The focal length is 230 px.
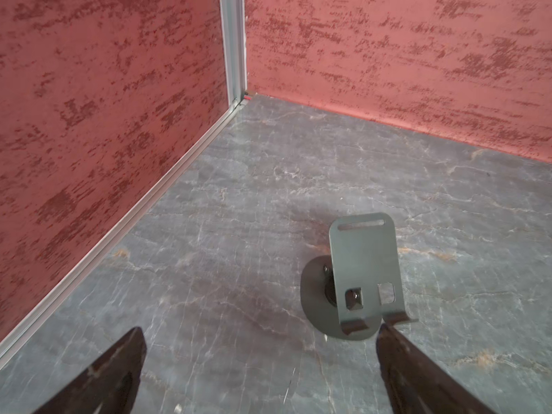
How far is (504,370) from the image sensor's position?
221 millimetres

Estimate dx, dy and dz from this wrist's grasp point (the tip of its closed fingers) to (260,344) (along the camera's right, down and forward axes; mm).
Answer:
(-8, 70, 123)

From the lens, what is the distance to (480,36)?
1.190ft

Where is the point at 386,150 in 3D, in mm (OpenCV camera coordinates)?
(187, -90, 412)

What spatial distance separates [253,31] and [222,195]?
0.35 m

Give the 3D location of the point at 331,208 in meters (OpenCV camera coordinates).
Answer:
(0.075, 0.003, 0.325)

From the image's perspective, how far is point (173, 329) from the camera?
218mm

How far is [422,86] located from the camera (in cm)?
42.9

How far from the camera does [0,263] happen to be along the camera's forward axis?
218 millimetres

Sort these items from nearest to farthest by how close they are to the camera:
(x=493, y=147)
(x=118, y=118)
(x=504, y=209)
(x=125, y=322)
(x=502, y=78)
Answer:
(x=125, y=322), (x=118, y=118), (x=504, y=209), (x=502, y=78), (x=493, y=147)

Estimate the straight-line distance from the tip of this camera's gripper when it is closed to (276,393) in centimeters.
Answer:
14.0

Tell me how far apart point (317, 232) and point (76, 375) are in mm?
271

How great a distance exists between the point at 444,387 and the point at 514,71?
0.50 meters

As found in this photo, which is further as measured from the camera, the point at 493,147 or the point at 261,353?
the point at 493,147

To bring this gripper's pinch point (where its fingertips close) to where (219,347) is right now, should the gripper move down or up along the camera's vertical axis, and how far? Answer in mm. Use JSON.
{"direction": "down", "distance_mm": 71}

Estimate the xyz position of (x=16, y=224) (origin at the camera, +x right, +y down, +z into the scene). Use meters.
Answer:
(-0.267, 0.017, 0.221)

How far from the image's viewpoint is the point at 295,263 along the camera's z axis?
0.27 meters

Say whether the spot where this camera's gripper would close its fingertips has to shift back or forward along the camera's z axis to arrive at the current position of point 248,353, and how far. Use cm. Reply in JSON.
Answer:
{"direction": "forward", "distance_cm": 11.8}

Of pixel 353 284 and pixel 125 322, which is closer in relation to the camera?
pixel 353 284

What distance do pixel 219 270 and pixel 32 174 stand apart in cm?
21.2

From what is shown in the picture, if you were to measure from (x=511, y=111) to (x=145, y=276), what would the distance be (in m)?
0.60

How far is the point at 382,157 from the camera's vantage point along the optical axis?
39.9 centimetres

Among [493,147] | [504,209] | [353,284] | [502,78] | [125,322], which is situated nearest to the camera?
[353,284]

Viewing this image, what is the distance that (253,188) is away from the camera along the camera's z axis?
34.0cm

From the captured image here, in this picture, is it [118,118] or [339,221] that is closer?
[339,221]

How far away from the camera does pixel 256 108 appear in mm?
479

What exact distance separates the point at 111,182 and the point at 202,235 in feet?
0.52
